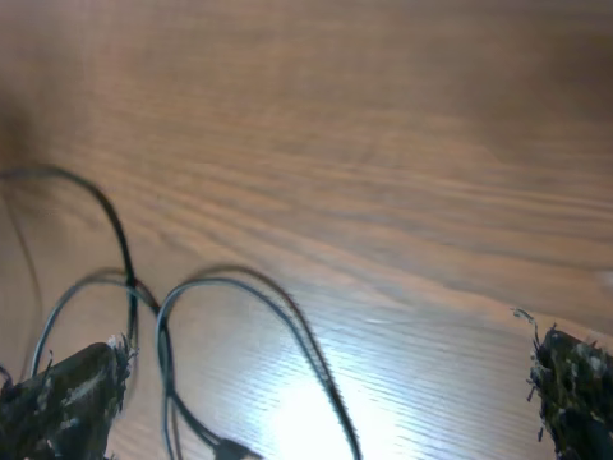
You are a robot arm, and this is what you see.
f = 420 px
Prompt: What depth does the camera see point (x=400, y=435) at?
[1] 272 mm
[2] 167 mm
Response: [1] 272 mm

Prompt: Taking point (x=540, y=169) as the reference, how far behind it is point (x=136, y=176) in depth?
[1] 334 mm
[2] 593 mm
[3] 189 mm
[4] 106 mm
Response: [4] 106 mm

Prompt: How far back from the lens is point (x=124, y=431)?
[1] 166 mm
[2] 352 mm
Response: [2] 352 mm

